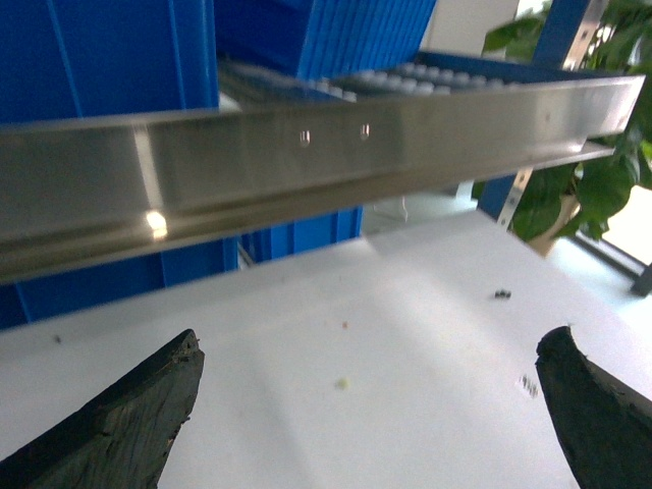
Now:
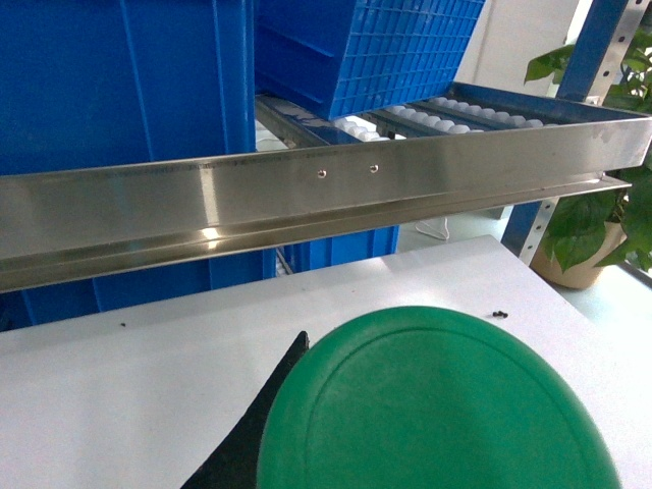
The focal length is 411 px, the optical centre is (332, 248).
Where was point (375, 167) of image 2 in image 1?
[366, 130]
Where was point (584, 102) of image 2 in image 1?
[561, 67]
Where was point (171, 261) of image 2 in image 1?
[118, 254]
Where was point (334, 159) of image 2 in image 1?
[320, 120]
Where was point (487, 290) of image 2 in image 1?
[484, 269]
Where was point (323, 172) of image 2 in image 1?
[306, 136]
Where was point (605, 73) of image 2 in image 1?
[583, 35]
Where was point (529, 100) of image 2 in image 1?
[499, 67]
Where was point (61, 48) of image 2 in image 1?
out of view
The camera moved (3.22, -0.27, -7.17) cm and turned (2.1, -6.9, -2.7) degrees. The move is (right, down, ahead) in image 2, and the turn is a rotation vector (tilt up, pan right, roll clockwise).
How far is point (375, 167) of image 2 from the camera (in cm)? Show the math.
Same point in image 1: (366, 130)
Lens distortion: small
Without the rotation = (366, 130) rotated by (-2.1, 6.9, 2.7) degrees = (421, 147)
Parallax in x = 421 - 375 = 46 px
Pixels from centre = 421 - 332 = 89 px
Depth = (focal length · move right - pixels from centre · move ahead) / parallax = (411 · 3.22 - 89 · (-7.17)) / 46 = (1323.42 - (-638.13)) / 46 = 1961.55 / 46 = 42.6 cm
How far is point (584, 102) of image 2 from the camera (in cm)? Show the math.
Same point in image 1: (561, 67)
Lens distortion: small
Without the rotation = (561, 67) rotated by (-2.1, 6.9, 2.7) degrees = (635, 84)
Parallax in x = 635 - 584 = 51 px
Pixels from centre = 635 - 332 = 303 px
Depth = (focal length · move right - pixels from centre · move ahead) / parallax = (411 · 3.22 - 303 · (-7.17)) / 51 = (1323.42 - (-2172.51)) / 51 = 3495.93 / 51 = 68.5 cm
